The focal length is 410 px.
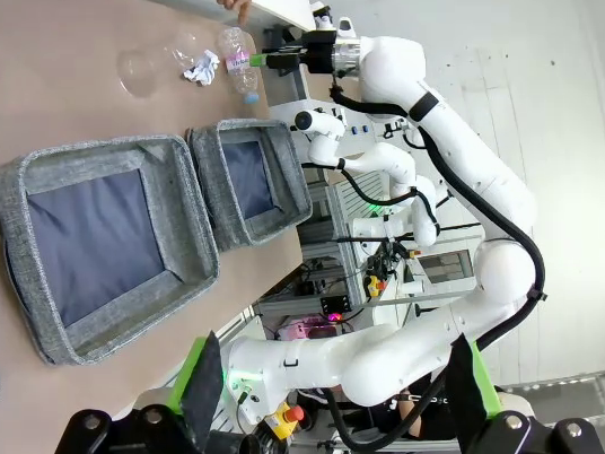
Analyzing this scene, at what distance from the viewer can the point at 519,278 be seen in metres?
0.58

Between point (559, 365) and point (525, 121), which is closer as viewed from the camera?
point (525, 121)

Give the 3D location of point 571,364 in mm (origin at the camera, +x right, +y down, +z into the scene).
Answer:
(2075, 1040, 2563)

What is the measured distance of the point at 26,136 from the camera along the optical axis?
15.68 inches

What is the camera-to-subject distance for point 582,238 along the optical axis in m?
2.35

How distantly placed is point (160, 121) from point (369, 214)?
1530 millimetres

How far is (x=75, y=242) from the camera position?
447 millimetres

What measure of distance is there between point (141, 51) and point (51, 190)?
0.981 ft

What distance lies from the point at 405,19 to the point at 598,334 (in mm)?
2662

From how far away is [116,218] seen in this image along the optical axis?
1.692 ft

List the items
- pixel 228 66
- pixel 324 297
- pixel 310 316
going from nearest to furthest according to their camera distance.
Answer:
1. pixel 228 66
2. pixel 324 297
3. pixel 310 316

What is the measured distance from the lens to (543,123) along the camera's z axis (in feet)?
7.49

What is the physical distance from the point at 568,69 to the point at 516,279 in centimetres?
235.5

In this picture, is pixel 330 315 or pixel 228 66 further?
pixel 330 315

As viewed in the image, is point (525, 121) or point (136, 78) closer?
point (136, 78)

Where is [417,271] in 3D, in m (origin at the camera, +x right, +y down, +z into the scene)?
(0.717, 0.276, 2.495)

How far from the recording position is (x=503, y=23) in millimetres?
2205

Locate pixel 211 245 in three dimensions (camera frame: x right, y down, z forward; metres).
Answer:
(-0.132, 0.027, 0.589)

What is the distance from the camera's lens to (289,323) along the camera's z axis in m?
2.63

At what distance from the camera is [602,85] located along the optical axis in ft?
6.80

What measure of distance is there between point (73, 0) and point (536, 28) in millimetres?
2666

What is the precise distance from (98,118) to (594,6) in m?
2.85

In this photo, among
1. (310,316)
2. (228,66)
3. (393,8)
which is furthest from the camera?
(393,8)
